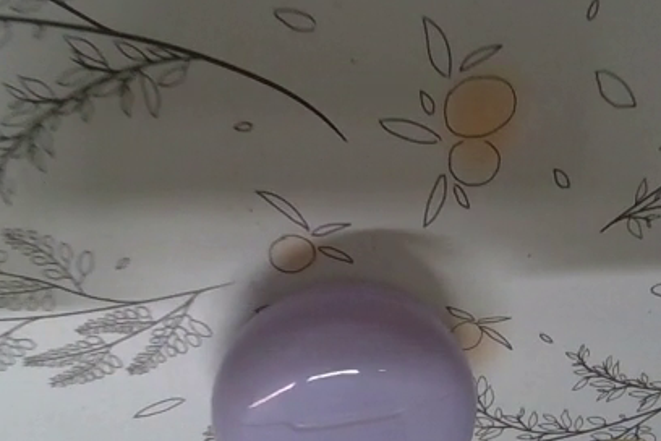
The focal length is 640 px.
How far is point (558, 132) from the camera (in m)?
0.113
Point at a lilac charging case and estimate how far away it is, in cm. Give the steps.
Position in the image: (345, 394)
Opposite edges: (213, 403), (475, 403)
Span in the image = 475 - 213 = 262 px
Real span ≈ 4.8 cm
Depth = focal length × real span / span in the image = 640 × 4.8 / 262 = 11.7 cm
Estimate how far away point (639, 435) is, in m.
0.141
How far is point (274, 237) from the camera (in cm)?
11.7
